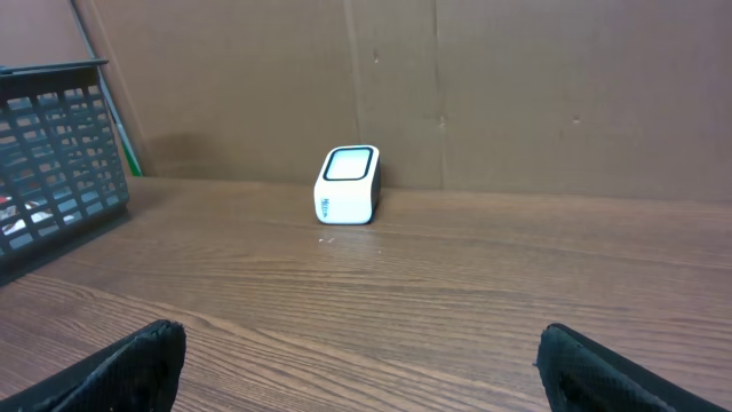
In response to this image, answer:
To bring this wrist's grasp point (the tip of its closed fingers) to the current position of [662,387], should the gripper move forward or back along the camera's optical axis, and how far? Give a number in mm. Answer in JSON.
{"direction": "back", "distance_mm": 33}

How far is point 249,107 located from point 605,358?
76.3 centimetres

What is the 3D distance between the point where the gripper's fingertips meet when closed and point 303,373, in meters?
0.26

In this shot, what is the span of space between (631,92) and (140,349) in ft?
1.95

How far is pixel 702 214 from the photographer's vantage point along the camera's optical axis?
0.47 m

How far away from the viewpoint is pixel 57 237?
0.58 meters

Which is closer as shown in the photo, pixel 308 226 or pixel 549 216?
pixel 549 216

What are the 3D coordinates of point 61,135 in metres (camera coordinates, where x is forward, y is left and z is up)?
(0.561, 0.460, 0.105)

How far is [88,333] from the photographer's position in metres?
0.41

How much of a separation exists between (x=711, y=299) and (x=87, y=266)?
0.77 m

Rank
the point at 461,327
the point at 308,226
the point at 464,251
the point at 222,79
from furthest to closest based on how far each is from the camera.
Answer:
the point at 222,79
the point at 308,226
the point at 464,251
the point at 461,327

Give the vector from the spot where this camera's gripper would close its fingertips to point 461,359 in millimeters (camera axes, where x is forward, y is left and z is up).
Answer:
(220, -85, -97)

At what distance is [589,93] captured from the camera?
0.50 metres

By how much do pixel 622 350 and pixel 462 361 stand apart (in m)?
0.13

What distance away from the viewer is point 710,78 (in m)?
0.44

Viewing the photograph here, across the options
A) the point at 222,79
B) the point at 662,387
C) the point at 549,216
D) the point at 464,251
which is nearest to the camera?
the point at 662,387

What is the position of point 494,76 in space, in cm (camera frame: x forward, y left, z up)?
(53.4, -19.1, 18.6)

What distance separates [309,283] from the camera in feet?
1.45

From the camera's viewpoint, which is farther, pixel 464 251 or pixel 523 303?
pixel 464 251

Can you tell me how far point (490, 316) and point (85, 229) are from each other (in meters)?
0.65

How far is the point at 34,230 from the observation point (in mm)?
548

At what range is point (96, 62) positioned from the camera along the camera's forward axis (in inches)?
23.03

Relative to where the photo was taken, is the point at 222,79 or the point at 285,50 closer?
the point at 285,50

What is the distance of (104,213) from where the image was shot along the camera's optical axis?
25.35 inches

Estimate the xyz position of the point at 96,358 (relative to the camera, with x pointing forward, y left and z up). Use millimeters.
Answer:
(70, 51, -29)

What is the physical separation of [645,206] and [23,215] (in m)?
0.88

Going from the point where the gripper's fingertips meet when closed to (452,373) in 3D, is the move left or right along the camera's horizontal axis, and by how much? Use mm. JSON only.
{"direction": "right", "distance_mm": 74}
